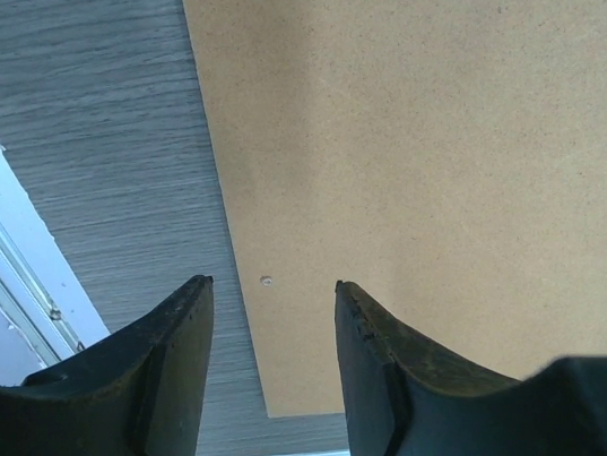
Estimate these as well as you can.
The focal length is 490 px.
depth of the brown backing board at x=485, y=109
In cm, please. Answer in JSON.

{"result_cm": 16.7}

Does the brown backing board at x=485, y=109 lie left or right of the jaws? Answer in JSON.

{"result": "right"}

